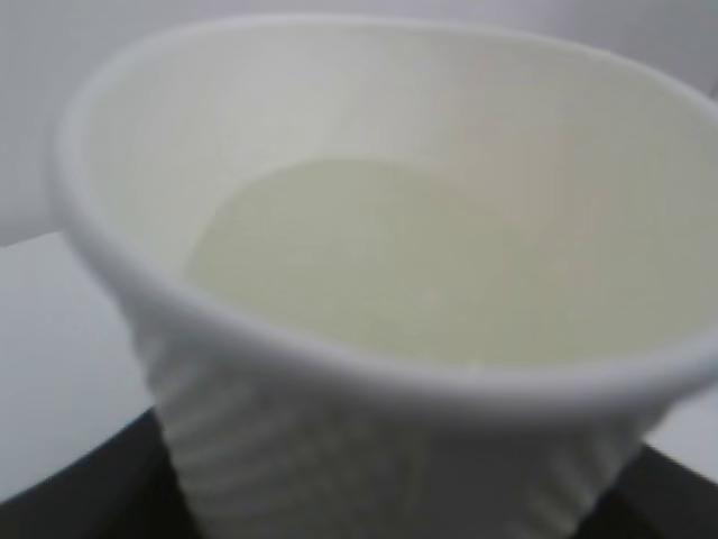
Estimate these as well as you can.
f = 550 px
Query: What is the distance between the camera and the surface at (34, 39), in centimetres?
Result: About 25.6 centimetres
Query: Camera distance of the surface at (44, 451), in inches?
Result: About 8.0 inches
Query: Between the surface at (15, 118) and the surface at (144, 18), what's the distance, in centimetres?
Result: About 8.0 centimetres
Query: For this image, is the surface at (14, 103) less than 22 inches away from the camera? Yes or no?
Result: Yes
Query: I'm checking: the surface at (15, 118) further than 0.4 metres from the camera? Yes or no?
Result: No
